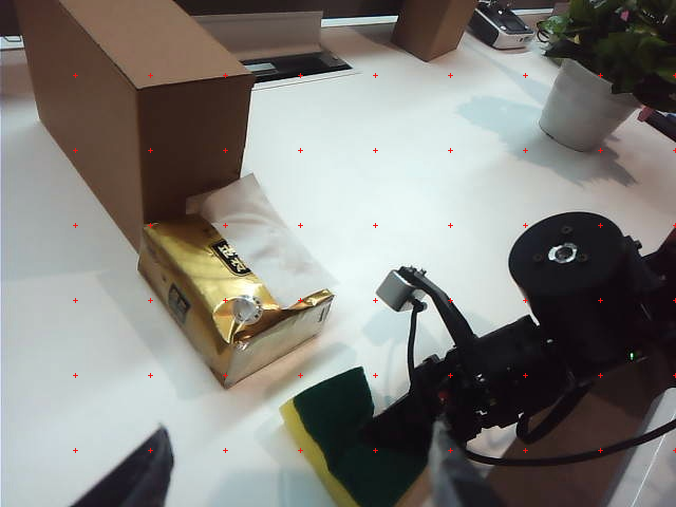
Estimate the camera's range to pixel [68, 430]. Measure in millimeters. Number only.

318

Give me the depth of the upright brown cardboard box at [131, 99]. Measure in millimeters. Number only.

319

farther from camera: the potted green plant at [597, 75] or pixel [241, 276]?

potted green plant at [597, 75]

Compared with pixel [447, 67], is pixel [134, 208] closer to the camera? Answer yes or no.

yes

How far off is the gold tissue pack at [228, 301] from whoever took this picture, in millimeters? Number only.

353

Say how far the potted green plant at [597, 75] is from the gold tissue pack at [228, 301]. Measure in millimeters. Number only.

732

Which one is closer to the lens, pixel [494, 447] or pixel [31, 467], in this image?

pixel [31, 467]

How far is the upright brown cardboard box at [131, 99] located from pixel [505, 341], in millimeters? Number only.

298

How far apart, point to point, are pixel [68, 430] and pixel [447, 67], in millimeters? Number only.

940

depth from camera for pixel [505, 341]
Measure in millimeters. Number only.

327

